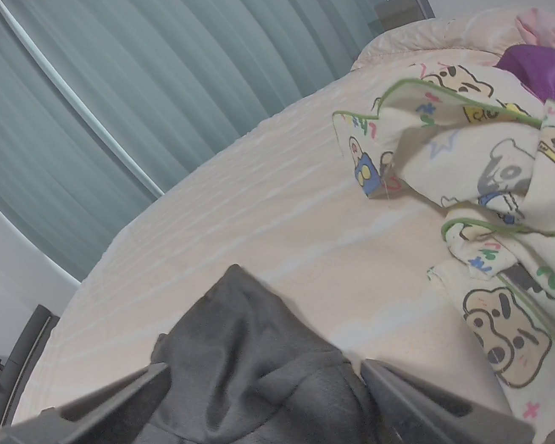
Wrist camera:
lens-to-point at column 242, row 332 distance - 13.6 centimetres.
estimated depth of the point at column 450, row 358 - 7.5 centimetres.
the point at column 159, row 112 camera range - 112.1 centimetres.
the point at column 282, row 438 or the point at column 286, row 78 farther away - The point at column 286, row 78.
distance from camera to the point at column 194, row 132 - 121.5 centimetres.
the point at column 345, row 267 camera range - 15.2 centimetres.
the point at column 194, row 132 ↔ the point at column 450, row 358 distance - 140.4 centimetres.
